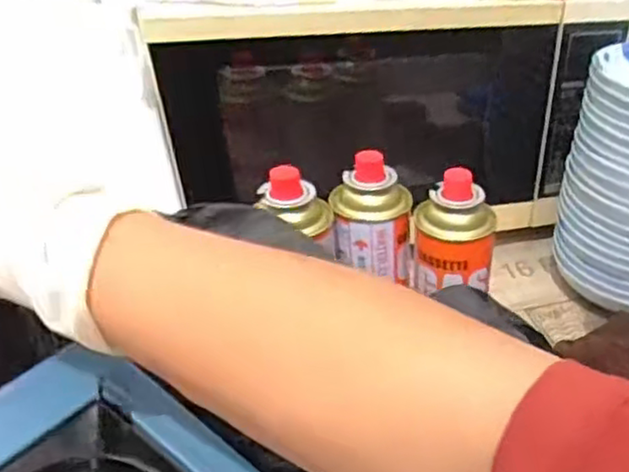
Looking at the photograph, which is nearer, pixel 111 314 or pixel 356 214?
pixel 111 314

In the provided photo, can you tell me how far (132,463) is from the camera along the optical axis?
1.017ft

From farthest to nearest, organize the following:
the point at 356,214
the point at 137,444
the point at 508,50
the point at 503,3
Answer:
the point at 508,50
the point at 503,3
the point at 356,214
the point at 137,444

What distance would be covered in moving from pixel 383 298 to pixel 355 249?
31.7 centimetres

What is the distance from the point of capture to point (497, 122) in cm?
74.1

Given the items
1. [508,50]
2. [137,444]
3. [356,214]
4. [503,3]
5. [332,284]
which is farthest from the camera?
[508,50]

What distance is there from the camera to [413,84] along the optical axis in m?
0.767

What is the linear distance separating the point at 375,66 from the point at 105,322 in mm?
568

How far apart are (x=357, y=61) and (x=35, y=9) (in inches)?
12.18

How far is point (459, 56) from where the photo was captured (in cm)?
73.6

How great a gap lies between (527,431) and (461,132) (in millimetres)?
615

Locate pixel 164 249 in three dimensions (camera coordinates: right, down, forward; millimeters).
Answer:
(-53, 7, 261)

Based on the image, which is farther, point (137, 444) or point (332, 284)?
point (137, 444)

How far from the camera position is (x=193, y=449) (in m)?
0.319

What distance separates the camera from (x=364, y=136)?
31.35 inches

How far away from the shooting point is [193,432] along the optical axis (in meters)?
0.323

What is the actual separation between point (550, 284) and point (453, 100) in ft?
0.756

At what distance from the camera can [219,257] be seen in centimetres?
25.6

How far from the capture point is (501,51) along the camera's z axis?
2.326 ft

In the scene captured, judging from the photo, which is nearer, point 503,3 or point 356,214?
point 356,214

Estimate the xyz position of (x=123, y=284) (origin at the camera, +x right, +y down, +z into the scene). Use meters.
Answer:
(-0.067, 0.020, 0.261)

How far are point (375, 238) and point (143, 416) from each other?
0.886 ft

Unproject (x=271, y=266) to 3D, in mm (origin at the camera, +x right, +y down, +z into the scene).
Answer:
(-14, 12, 250)
